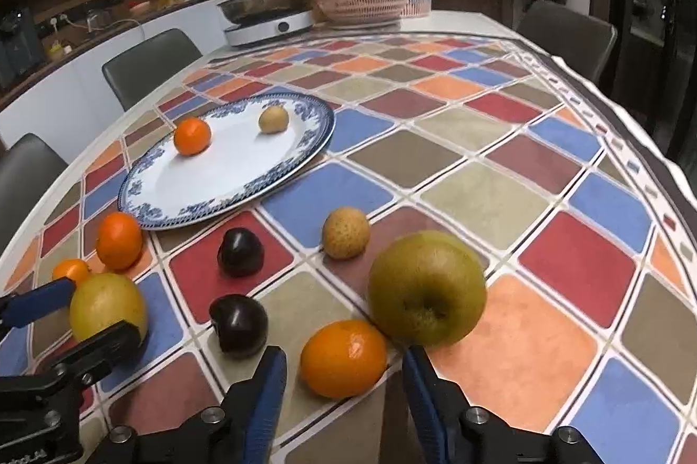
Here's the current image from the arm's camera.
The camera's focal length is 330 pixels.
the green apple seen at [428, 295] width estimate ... 4.5 cm
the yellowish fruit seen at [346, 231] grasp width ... 2.5 cm
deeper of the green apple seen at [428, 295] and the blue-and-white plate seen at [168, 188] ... the blue-and-white plate
